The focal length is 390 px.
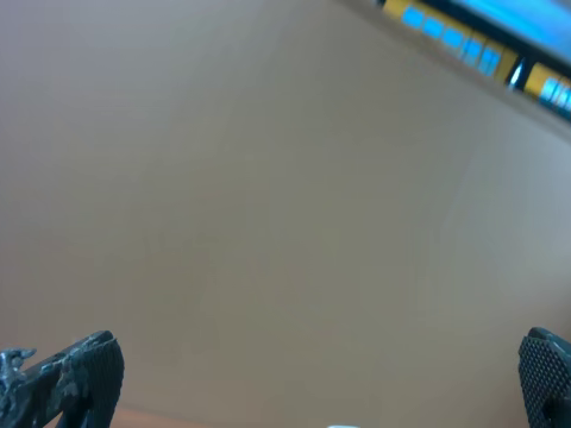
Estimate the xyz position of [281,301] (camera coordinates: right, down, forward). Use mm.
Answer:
(-5, 145, 644)

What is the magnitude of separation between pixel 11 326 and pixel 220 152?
378mm

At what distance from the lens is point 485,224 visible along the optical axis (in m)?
0.72

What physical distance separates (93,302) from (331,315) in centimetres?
36.9

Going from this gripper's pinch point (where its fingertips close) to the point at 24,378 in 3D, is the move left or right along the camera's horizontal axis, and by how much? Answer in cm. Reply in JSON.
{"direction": "left", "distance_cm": 5.5}

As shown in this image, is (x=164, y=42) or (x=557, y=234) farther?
(x=557, y=234)

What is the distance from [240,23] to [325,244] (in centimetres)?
38.1

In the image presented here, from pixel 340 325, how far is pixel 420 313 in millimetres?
158

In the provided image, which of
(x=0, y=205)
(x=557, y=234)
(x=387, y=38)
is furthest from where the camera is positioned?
(x=557, y=234)

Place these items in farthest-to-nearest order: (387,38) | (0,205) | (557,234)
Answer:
(557,234), (387,38), (0,205)

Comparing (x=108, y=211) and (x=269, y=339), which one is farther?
(x=269, y=339)

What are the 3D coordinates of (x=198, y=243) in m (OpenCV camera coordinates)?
(-0.134, 0.045, 0.614)

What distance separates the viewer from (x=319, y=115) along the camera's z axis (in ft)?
2.12

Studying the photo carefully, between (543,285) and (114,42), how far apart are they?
0.89 meters

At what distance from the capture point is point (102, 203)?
1.923 feet

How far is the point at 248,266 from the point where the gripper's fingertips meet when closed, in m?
0.54

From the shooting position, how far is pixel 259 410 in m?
0.65

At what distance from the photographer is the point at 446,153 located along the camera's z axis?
693 millimetres

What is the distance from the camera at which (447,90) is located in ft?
2.26

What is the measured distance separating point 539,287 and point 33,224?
904 millimetres

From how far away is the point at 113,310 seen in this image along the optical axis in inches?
23.40

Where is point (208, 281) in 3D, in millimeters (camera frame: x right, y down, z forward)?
(-118, 106, 620)

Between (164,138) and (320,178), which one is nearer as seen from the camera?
(164,138)

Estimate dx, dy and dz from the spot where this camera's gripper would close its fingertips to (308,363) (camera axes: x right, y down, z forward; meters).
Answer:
(0.032, 0.222, 0.564)

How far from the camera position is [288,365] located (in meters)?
0.65

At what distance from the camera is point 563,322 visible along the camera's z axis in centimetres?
76.7

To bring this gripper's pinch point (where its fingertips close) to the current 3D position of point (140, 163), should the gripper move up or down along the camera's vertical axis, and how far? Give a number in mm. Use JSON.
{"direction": "up", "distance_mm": 109}
